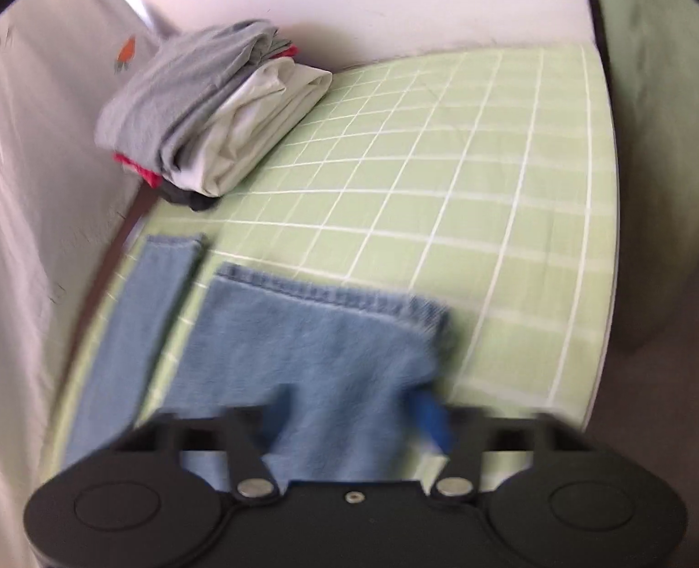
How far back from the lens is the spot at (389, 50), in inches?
14.6 inches, roughly.
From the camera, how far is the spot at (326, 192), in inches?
I'd estimate 11.1 inches.
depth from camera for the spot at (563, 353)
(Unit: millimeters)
The spot at (563, 353) sits about 131 millimeters away.
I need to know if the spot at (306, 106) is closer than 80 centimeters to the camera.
yep
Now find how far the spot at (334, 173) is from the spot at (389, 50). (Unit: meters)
approx 0.239 meters
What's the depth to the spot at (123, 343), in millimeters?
339 millimeters from the camera.
